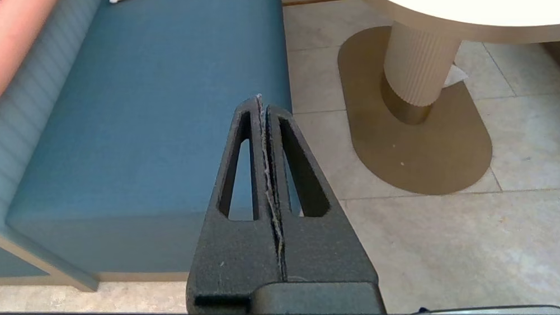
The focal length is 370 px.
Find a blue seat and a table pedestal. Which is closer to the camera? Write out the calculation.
Blue seat: at (182, 52), depth ≈ 87.3 cm
Table pedestal: at (418, 132), depth ≈ 109.6 cm
Compare the depths: 87.3 < 109.6
Closer to the camera: blue seat
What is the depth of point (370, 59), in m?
1.32
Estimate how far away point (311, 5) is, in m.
1.58
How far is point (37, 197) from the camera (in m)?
0.70
